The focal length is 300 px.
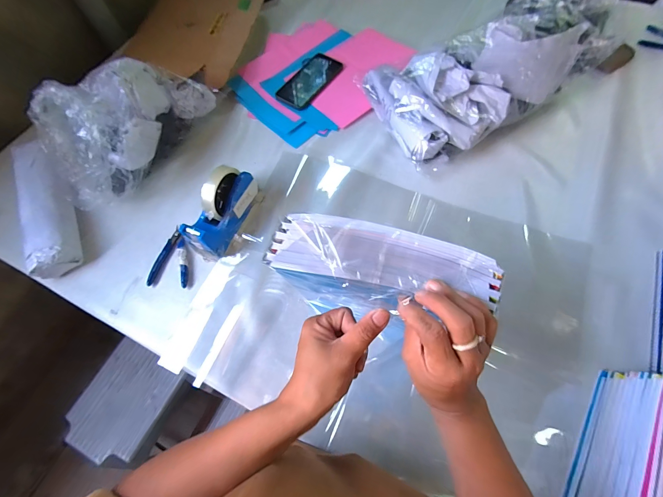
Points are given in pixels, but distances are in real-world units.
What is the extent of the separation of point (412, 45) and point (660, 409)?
83.4cm

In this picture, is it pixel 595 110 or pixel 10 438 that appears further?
pixel 10 438

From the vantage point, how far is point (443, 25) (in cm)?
76.9

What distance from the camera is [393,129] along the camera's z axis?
594mm

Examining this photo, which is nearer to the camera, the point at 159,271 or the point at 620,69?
the point at 159,271

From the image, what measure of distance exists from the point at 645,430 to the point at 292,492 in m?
0.41

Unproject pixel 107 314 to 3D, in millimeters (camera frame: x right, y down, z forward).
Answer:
(-387, 114, 520)

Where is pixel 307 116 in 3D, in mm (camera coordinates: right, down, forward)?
(-55, -298, 680)

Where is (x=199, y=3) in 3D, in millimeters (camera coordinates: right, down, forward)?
(-317, -591, 726)

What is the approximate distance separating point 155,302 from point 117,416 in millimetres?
553

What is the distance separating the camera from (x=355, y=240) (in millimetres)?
283

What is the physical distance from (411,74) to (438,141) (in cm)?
14.0

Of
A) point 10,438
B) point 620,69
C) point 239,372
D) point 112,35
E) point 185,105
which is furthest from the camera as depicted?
point 10,438

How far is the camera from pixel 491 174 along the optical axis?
0.60 metres

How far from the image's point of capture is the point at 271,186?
23.91 inches

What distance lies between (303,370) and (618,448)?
16.23 inches

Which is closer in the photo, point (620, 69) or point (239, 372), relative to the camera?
point (239, 372)

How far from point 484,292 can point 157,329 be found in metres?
0.50

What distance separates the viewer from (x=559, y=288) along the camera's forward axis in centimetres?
50.8

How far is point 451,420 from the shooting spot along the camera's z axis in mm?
275

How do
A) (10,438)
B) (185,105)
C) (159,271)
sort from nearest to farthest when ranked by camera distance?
(159,271), (185,105), (10,438)

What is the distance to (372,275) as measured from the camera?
0.27 metres

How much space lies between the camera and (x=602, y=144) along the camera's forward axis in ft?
2.02
